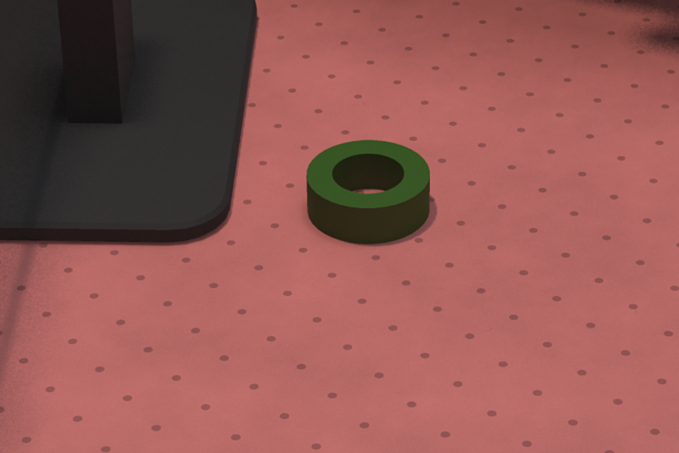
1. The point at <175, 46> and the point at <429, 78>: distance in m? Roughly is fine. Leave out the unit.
0.12
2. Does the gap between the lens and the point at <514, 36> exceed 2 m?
no
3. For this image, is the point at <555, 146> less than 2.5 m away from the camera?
yes
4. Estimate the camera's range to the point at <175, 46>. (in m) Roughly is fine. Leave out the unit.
1.18
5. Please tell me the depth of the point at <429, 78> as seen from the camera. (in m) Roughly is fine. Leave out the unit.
1.17
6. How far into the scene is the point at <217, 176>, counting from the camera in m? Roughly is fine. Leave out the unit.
1.08
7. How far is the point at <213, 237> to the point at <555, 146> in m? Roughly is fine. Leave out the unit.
0.17
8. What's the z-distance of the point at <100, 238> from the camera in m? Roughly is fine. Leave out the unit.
1.06
